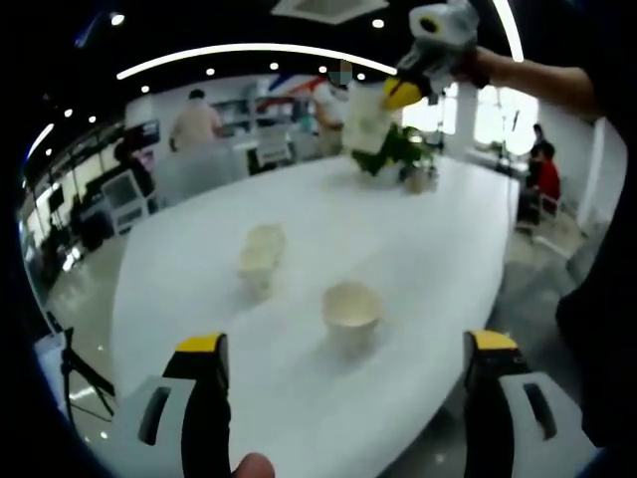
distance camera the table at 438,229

I'd estimate 579 millimeters.

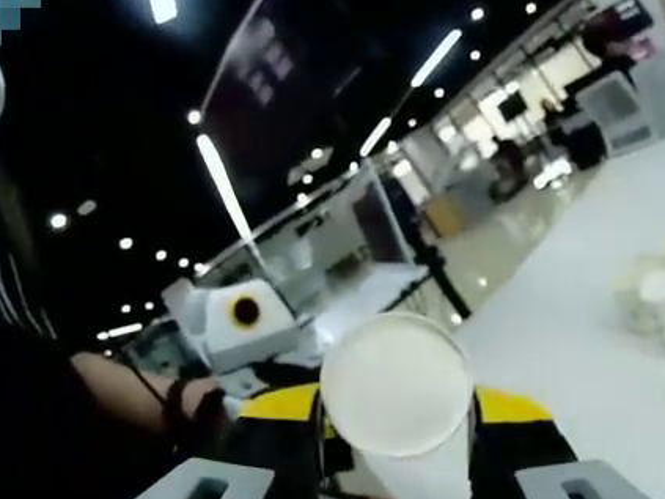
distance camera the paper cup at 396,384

I'd estimate 107 millimeters.

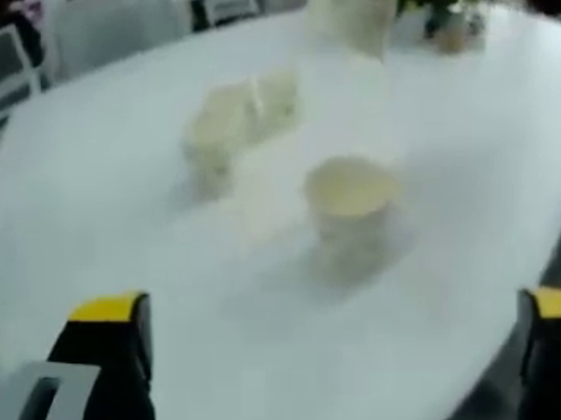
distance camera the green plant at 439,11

I'd estimate 687 millimeters.

